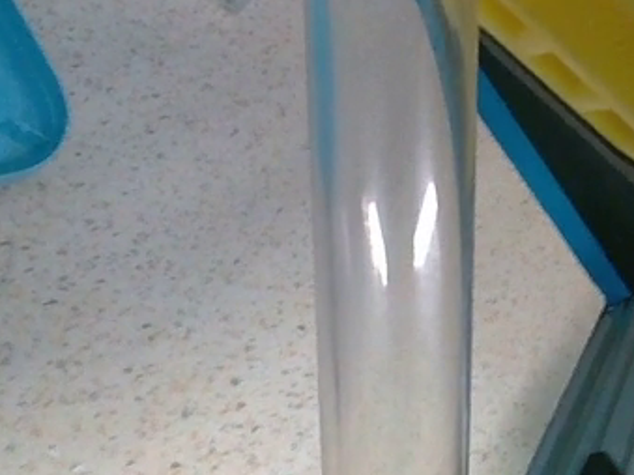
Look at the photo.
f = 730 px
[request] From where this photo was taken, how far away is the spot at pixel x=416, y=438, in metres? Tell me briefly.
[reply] It's about 0.063 meters away.
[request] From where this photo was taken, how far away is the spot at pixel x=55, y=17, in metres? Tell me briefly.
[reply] It's about 0.341 meters away.
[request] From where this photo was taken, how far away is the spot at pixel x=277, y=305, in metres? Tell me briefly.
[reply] It's about 0.345 meters away.
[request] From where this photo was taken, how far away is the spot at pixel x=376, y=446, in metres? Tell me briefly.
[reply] It's about 0.063 meters away.
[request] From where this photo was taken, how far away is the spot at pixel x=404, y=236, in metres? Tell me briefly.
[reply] It's about 0.060 meters away.
